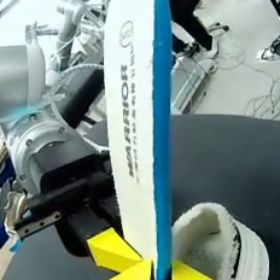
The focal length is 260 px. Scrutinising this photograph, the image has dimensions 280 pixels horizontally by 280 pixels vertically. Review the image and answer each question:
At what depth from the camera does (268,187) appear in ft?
0.629

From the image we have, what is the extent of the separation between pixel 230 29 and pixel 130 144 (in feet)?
8.560

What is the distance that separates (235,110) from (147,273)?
5.060 feet

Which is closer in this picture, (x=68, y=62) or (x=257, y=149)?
(x=257, y=149)

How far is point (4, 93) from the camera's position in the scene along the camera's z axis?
0.275 m

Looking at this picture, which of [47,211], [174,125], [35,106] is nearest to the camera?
[47,211]

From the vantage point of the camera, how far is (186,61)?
5.941 ft

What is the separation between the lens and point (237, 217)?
0.646ft

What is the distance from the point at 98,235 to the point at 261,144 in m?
0.171

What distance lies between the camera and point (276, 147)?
21.0 centimetres

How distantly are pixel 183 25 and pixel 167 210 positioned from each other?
7.861ft

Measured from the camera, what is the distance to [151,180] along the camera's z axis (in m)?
0.091

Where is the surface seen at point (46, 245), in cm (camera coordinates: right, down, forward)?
(-18.5, 19.7, 43.8)

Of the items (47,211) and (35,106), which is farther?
(35,106)

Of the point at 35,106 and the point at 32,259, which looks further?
the point at 32,259

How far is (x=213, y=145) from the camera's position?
277mm

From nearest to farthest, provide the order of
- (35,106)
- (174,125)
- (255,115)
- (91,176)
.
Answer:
(91,176), (35,106), (174,125), (255,115)

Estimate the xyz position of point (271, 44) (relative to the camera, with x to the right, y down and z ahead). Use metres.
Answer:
(0.967, -0.761, 1.663)

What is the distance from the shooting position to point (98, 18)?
72.28 inches

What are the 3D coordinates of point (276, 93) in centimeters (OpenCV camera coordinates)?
(78.9, -29.2, 132.5)

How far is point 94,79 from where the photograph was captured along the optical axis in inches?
49.85

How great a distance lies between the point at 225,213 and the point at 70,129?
214 millimetres

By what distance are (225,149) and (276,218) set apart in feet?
0.342
